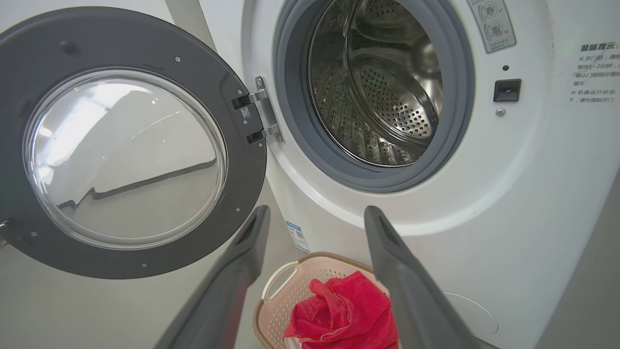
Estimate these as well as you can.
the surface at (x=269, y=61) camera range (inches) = 15.9
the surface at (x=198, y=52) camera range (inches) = 14.5
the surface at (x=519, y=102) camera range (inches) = 8.4
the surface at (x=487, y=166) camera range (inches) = 10.3
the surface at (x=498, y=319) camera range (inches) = 13.1
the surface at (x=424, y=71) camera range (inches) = 19.8
